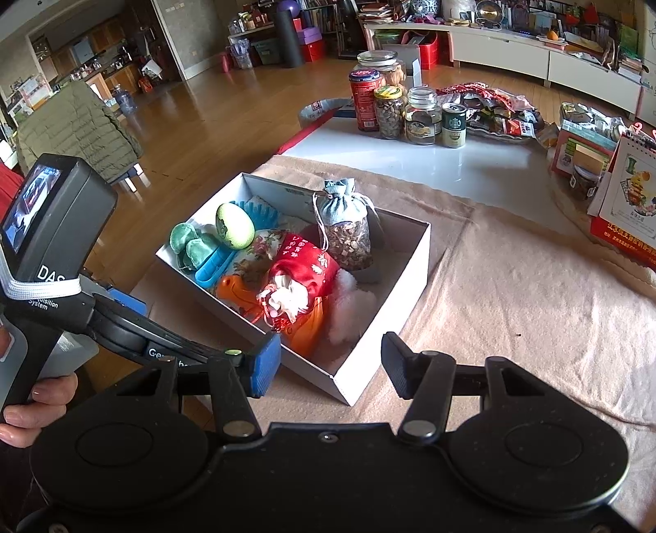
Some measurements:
Order the point at (436, 42) and the point at (585, 340) by distance to the camera: which is closest?
The point at (585, 340).
how far away is the point at (298, 378) from the camera in this shot
341 millimeters.
How far from the camera would you say the beige cloth @ (513, 287) is? Write 'absent' for anything that's not in the picture.
357 millimeters.
